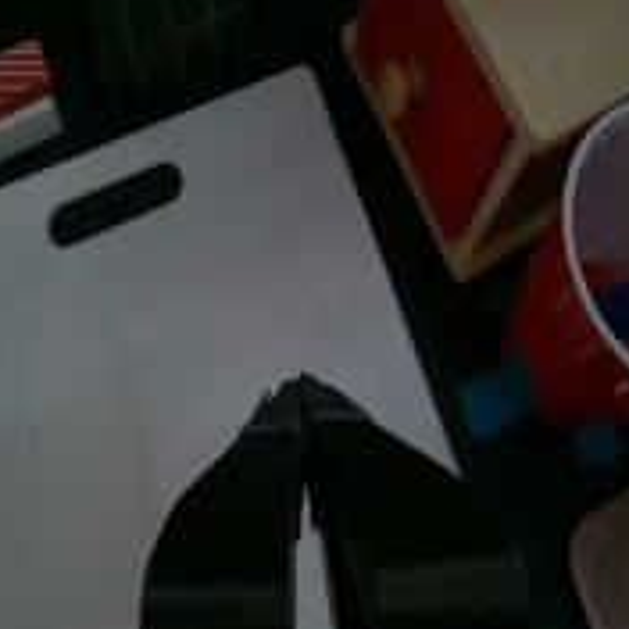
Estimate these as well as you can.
What's the distance to the point at [8, 244] from the camera position?
A. 31.7 cm
B. 99.9 cm
C. 17.9 cm
D. 56.3 cm
Answer: A. 31.7 cm
What's the range from the camera to the point at [80, 209]?
A. 32.8 cm
B. 127.7 cm
C. 64.7 cm
D. 251.8 cm
Answer: A. 32.8 cm
Estimate the distance between the camera and the point at [26, 48].
A. 8.4 cm
B. 4.3 cm
C. 32.3 cm
D. 16.5 cm
Answer: C. 32.3 cm
Give me the range from the camera to the point at [166, 119].
A. 24.6 cm
B. 17.2 cm
C. 35.3 cm
Answer: C. 35.3 cm
Distance from the point at [166, 119] to the point at [5, 341]?
A. 22.9 cm
B. 14.0 cm
C. 37.5 cm
D. 8.6 cm
Answer: B. 14.0 cm
